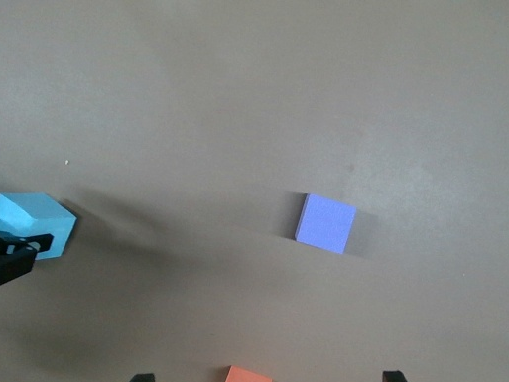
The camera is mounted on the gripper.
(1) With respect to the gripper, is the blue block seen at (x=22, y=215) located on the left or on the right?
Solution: Left, that's it.
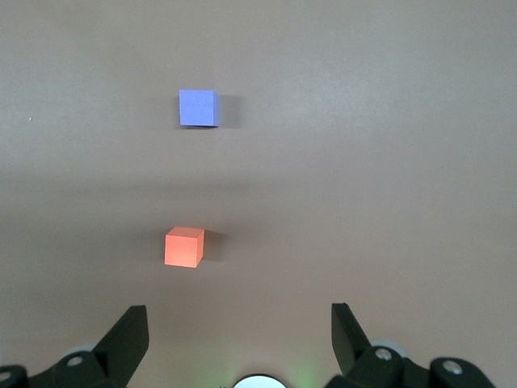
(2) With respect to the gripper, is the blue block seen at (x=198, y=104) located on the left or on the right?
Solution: Left, that's it.
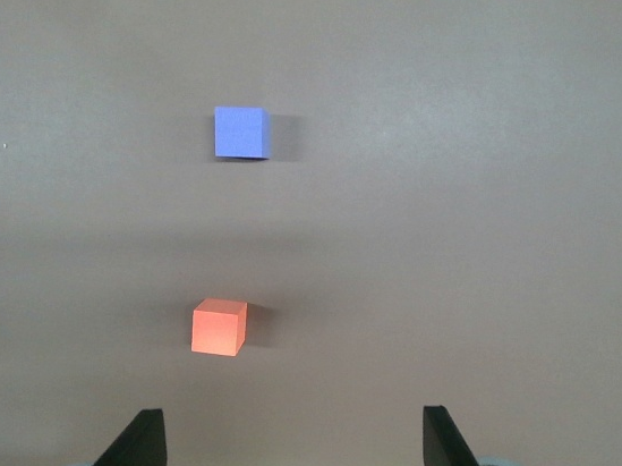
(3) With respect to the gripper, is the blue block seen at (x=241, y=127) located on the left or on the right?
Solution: Left, that's it.
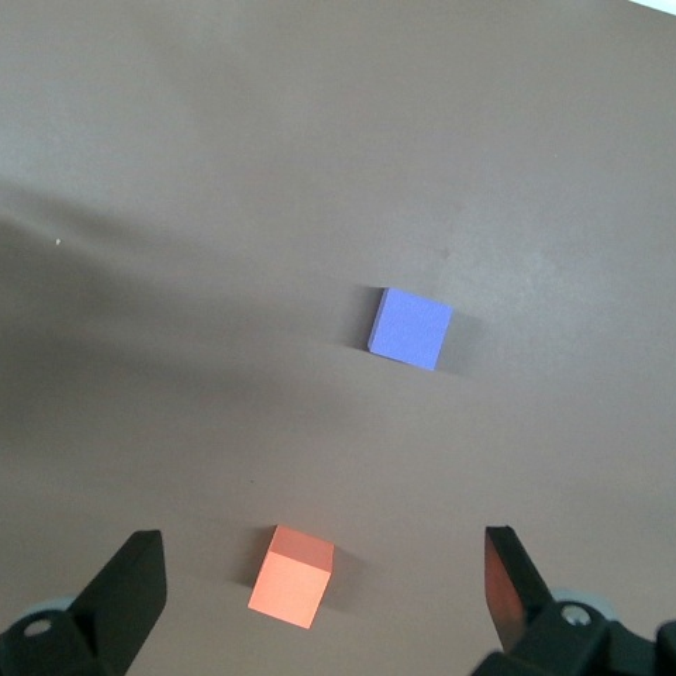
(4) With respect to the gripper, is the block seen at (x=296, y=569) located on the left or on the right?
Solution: Left, that's it.
